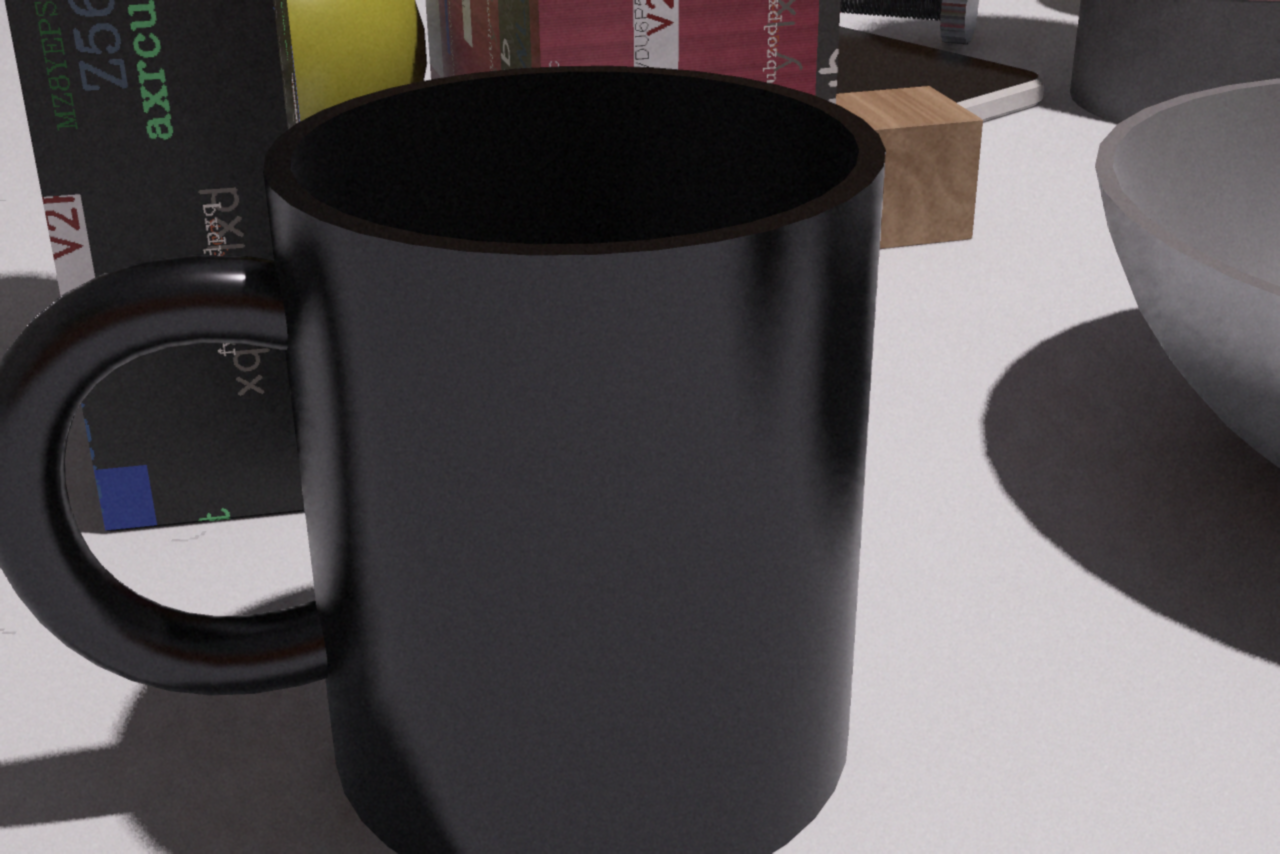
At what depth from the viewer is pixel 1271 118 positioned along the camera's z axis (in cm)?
32.0

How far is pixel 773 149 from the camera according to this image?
20.5 cm

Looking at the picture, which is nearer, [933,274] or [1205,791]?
[1205,791]

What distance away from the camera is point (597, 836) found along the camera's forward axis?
185 mm

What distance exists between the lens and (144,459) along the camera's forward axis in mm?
262

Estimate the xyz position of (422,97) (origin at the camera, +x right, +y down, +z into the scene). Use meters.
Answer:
(-0.028, -0.043, 0.206)

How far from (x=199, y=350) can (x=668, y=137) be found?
9.0cm

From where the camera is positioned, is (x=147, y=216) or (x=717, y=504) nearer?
(x=717, y=504)

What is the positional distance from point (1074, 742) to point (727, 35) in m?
0.175

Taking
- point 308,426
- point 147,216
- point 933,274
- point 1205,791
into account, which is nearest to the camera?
point 308,426

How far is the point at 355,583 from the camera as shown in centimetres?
18.2

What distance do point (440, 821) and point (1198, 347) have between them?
138 millimetres

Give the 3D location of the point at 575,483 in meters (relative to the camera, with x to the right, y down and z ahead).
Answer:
(-0.007, 0.006, 0.163)

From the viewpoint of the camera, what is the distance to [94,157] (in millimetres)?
239

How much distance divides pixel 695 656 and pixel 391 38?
0.861ft

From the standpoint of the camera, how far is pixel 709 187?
8.45 inches

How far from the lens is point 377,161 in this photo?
0.204m
